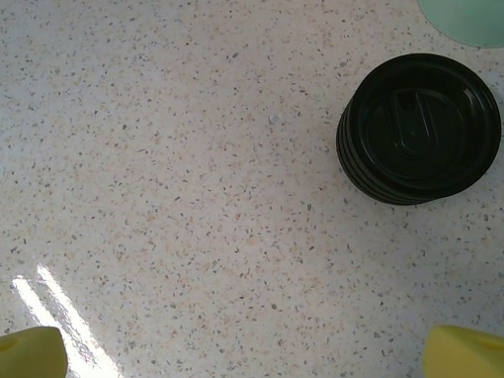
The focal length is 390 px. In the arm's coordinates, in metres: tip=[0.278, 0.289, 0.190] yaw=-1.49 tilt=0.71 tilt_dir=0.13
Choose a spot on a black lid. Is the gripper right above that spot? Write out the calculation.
Black lid: pixel (419, 133)
Spot straight below the gripper: (254, 315)
Error right in the picture ~ 0.107 m
Error up in the picture ~ 0.112 m
Picture right, in the arm's axes = (cos(yaw), sin(yaw)) = (cos(-1.49), sin(-1.49)) = (0.081, -0.997)
Picture up, in the arm's axes = (-sin(yaw), cos(yaw)) = (0.997, 0.081)
Move = error right * picture right + error up * picture up = 0.107 * (0.081, -0.997) + 0.112 * (0.997, 0.081) = (0.120, -0.098) m
Goal = tip + move = (0.278, 0.289) + (0.120, -0.098) = (0.398, 0.191) m
Length of the move = sqrt(0.120**2 + (-0.098)**2) = 0.155 m
Lined up (within 0.02 m)? 0.155 >= 0.02, so no
